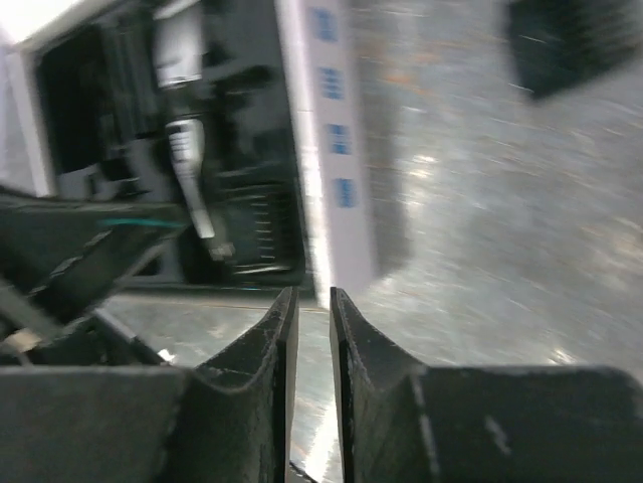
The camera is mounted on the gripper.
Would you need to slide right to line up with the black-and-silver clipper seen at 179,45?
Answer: no
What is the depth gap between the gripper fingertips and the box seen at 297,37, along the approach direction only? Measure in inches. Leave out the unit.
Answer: 4.4
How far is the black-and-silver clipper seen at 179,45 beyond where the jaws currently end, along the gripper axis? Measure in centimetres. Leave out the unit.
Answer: 17.0
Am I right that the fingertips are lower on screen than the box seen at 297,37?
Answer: yes
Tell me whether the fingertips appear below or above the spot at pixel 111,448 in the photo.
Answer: above
